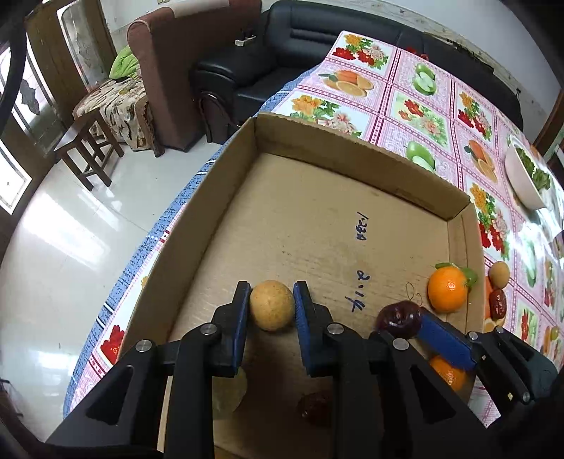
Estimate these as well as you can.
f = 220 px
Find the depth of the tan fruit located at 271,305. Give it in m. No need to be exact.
~0.10 meters
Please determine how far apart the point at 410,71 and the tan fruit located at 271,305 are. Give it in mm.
~429 millimeters
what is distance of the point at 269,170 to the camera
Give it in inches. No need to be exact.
~7 inches
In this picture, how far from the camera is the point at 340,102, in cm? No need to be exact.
~23 centimeters
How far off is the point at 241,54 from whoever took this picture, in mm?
~890 millimeters
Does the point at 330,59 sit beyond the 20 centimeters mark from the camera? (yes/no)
Yes
